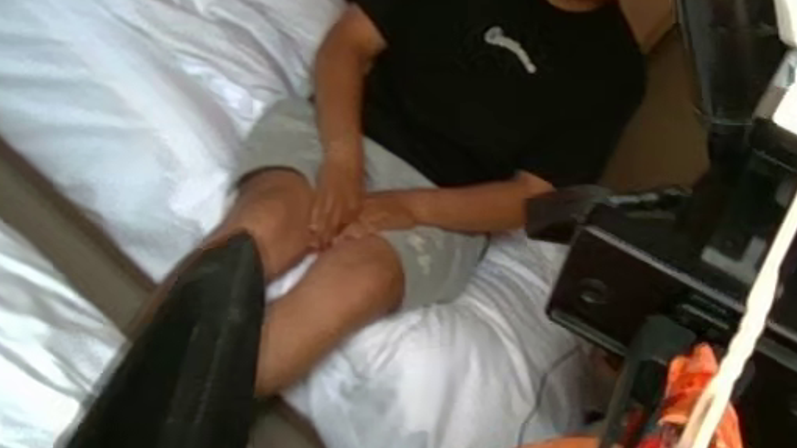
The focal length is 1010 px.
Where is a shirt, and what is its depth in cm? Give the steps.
Pixel: (504, 85)
Edges: (382, 52), (640, 52)
Size in pixels = 640 - 382 = 258 px
Real size ≈ 46.2 cm
Depth = focal length * real size / size in pixels = 1010 * 46.2 / 258 = 180.9 cm
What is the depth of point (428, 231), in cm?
157.4
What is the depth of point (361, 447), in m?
1.416
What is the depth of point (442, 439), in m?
1.379
